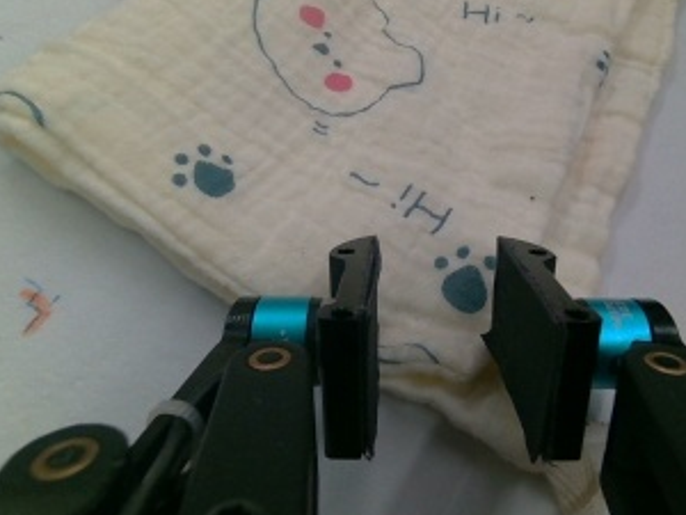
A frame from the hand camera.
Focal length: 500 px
<question>The cloth at (362,131) — depth?
a. 262 millimeters
b. 138 millimeters
c. 72 millimeters
d. 501 millimeters</question>
<answer>b.</answer>
<question>I want to know how far the cloth at (362,131) is from pixel (533,284).
a. 108 millimeters
b. 75 millimeters
c. 52 millimeters
d. 157 millimeters</question>
<answer>b.</answer>
<question>Depth check: is pixel (380,30) in front of pixel (533,284) from the camera's point of view?
a. Yes
b. No</question>
<answer>b.</answer>
<question>Please tell me the depth of pixel (476,207) as seen from the camera.
a. 1070 millimeters
b. 253 millimeters
c. 123 millimeters
d. 520 millimeters</question>
<answer>c.</answer>
<question>Could you figure out which of pixel (202,335) and pixel (549,69) is farther away?
a. pixel (549,69)
b. pixel (202,335)</question>
<answer>a.</answer>
<question>Give me the range from the camera to pixel (385,111).
a. 144 millimeters
b. 67 millimeters
c. 32 millimeters</question>
<answer>a.</answer>
<question>In this image, is pixel (620,8) over 71 millimeters away from the camera?
a. No
b. Yes</question>
<answer>b.</answer>
